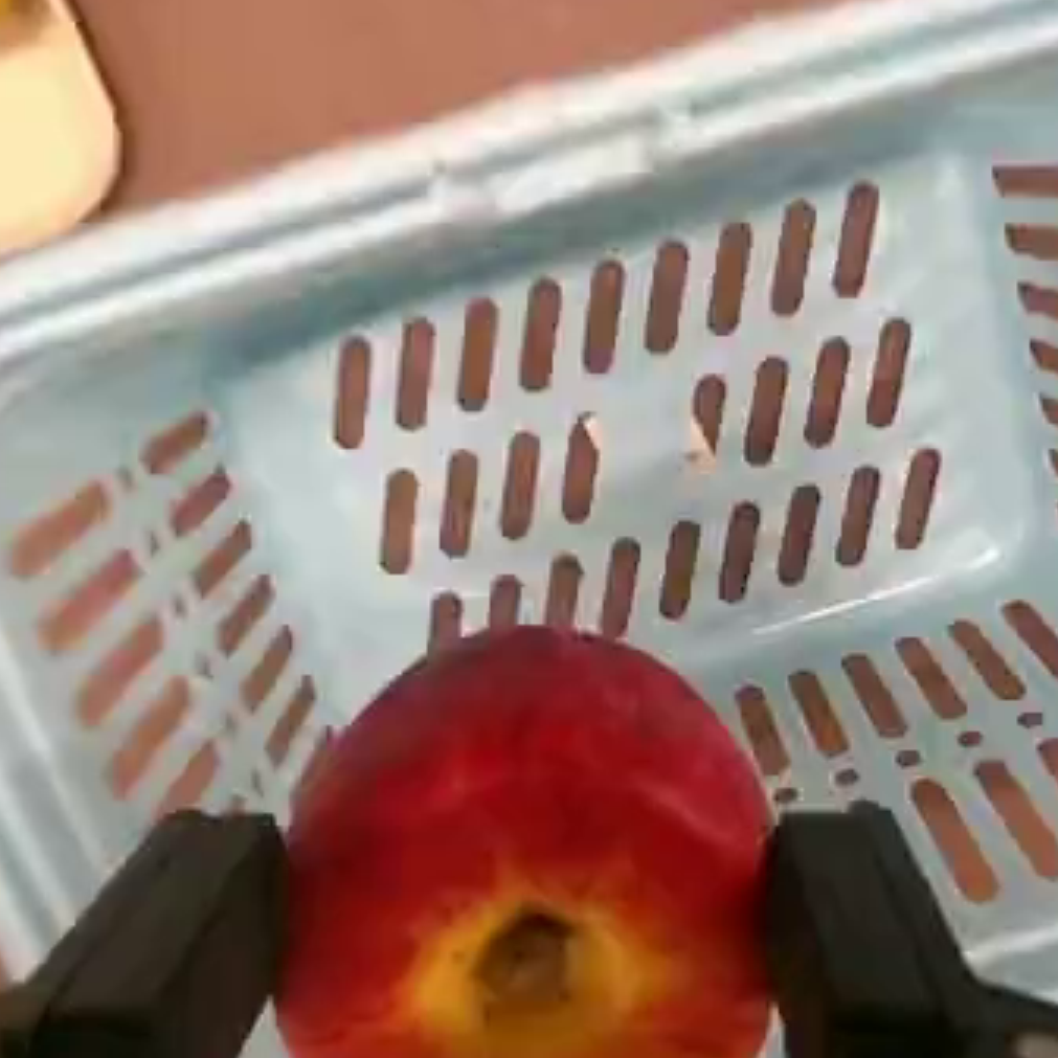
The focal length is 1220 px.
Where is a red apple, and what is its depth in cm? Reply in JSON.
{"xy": [525, 902], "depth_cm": 12.7}
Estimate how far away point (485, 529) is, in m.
0.42
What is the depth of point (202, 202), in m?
0.22
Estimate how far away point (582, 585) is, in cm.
42.8
